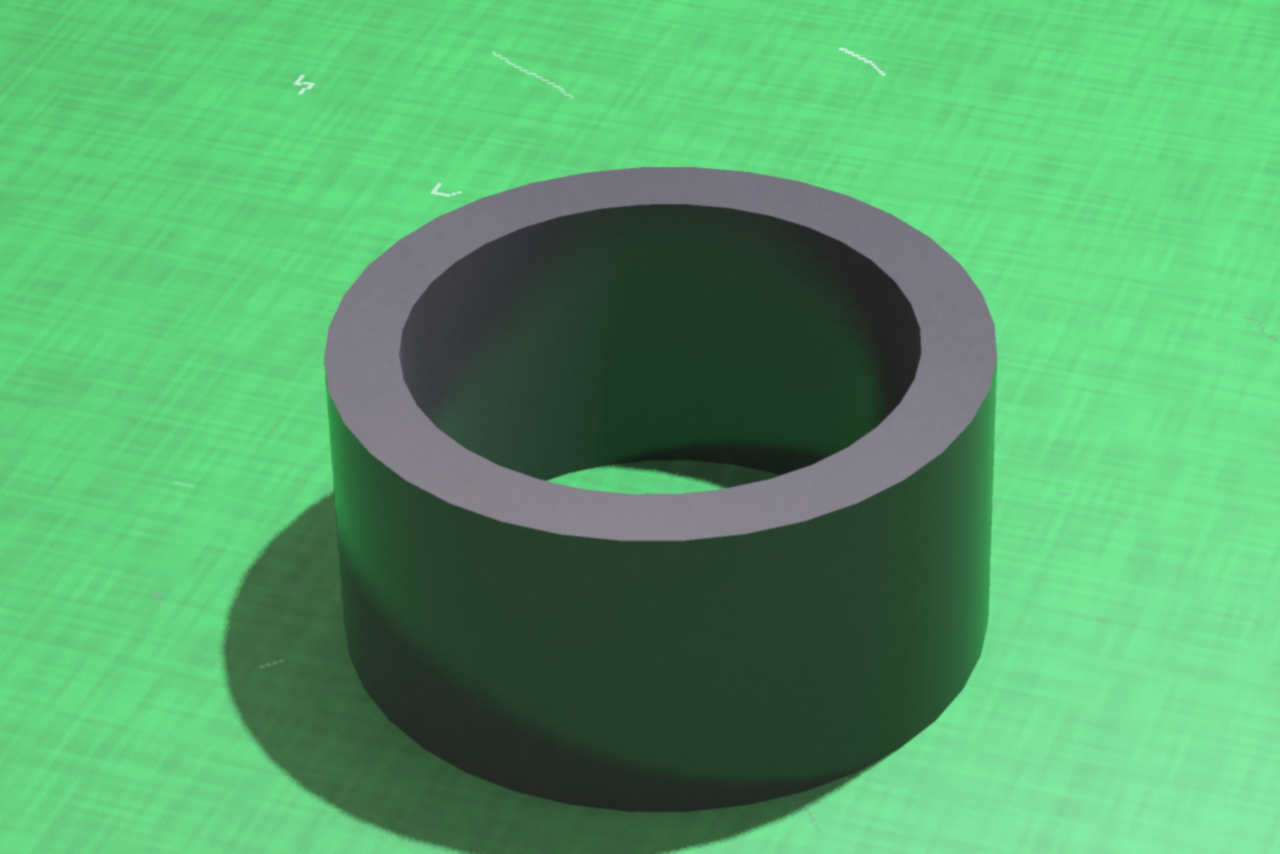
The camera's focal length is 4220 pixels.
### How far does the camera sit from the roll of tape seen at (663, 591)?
The camera is separated from the roll of tape seen at (663, 591) by 22.8 inches.

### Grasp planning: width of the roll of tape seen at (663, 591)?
For the roll of tape seen at (663, 591), the width is 3.7 inches.

